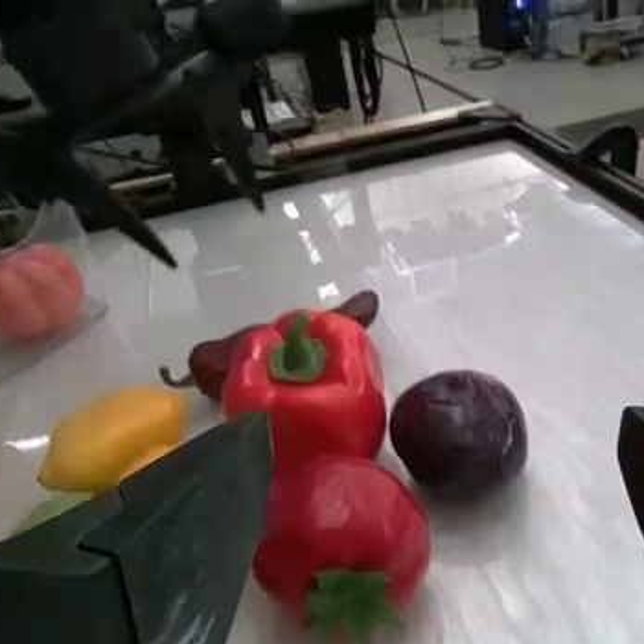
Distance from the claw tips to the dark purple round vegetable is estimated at 15.5 centimeters.
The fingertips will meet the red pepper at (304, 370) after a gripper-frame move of 5.1 centimeters to the left, 5.4 centimeters down and 15.3 centimeters forward.
